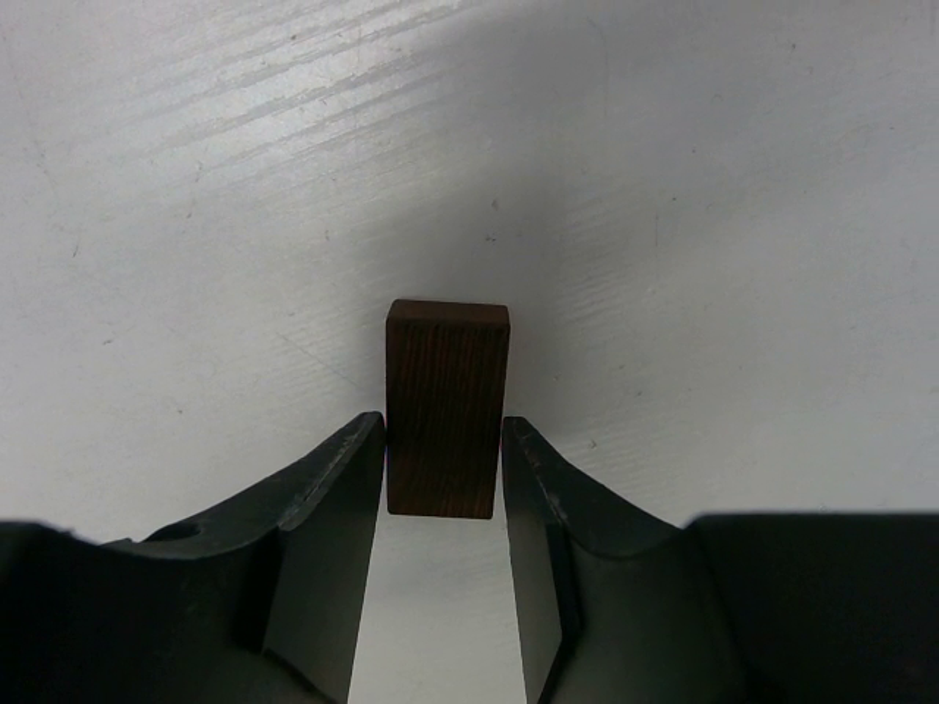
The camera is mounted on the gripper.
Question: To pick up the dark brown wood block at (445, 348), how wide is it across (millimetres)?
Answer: Something like 28 millimetres.

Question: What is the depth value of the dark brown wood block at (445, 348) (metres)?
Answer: Its depth is about 0.134 metres.

